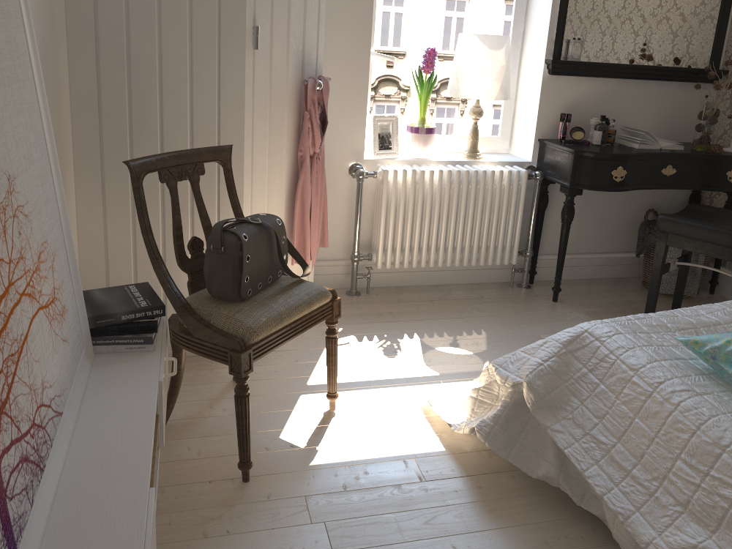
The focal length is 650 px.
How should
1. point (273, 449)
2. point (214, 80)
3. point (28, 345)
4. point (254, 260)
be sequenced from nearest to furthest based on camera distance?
point (28, 345)
point (254, 260)
point (273, 449)
point (214, 80)

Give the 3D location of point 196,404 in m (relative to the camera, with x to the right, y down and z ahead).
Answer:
(-0.60, 0.46, 2.34)

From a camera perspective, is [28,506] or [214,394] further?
[214,394]

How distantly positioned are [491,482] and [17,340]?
1.45 m

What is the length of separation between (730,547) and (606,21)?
108 inches

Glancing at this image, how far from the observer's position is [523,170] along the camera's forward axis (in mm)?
3333

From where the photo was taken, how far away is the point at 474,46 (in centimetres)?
317

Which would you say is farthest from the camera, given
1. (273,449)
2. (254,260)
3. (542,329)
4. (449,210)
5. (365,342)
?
(449,210)

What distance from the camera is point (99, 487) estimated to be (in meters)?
1.25

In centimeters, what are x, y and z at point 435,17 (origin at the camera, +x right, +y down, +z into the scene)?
(37, -137, 333)

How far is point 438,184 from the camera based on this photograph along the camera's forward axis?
3.22 metres

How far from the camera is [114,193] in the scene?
2374mm

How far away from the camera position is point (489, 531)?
1.85m

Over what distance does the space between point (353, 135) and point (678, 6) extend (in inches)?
75.7

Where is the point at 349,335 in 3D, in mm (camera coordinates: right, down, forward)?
(-74, 270, 2932)

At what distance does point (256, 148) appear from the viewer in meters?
2.50

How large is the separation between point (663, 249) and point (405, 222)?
4.01ft

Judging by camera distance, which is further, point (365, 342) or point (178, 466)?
point (365, 342)

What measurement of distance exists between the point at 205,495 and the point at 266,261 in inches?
27.5

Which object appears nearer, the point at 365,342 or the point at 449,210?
the point at 365,342

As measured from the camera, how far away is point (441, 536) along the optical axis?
5.98 feet

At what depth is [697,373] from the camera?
1.70 m

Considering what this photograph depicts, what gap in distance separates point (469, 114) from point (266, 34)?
1.38 m
